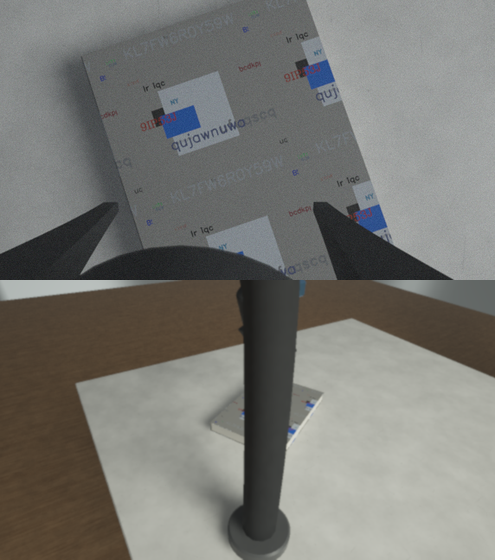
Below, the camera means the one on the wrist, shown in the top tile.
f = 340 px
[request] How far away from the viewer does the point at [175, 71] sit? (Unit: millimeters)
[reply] About 231 mm.
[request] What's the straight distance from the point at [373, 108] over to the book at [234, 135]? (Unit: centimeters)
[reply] That's roughly 10.7 cm.
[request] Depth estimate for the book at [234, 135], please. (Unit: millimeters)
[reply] Somewhere near 229 mm.
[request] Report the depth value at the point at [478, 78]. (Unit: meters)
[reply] I'd estimate 0.251 m.
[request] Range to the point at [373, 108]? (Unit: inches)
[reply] About 9.9 in.
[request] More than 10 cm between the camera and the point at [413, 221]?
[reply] Yep
